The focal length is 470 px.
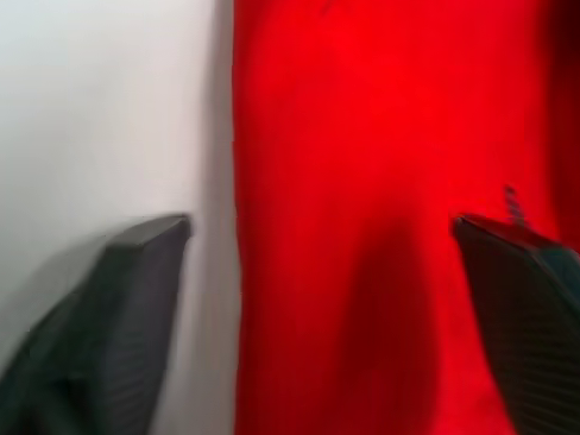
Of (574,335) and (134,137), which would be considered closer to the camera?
(574,335)

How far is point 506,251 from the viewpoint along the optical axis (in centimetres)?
7.7

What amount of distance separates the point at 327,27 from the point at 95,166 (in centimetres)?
6.9

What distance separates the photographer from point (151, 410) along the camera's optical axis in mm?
75

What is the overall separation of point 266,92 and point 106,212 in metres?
0.05

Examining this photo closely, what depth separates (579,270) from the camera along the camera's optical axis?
6.7 cm

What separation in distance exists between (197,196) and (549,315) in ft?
0.23

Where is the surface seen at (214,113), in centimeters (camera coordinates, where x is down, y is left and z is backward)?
(-2.5, 1.8, -11.0)

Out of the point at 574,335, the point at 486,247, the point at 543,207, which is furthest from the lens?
the point at 543,207

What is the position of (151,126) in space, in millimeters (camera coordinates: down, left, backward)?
(-21, 31, -105)

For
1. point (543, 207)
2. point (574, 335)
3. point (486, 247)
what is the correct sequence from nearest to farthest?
1. point (574, 335)
2. point (486, 247)
3. point (543, 207)

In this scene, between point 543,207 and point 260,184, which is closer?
point 260,184

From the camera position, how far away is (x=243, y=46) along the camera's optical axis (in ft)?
0.38

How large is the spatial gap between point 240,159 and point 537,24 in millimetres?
131

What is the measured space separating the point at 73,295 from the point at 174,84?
60 mm

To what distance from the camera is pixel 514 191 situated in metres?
0.14

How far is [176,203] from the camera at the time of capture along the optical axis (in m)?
0.10

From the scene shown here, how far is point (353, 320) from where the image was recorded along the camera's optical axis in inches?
3.75

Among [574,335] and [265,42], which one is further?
[265,42]

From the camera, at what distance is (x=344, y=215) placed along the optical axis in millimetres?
103

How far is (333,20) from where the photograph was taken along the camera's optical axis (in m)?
0.12

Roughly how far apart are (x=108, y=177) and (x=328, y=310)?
54mm

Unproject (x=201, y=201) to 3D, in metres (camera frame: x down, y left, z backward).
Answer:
(-0.004, 0.019, -0.102)
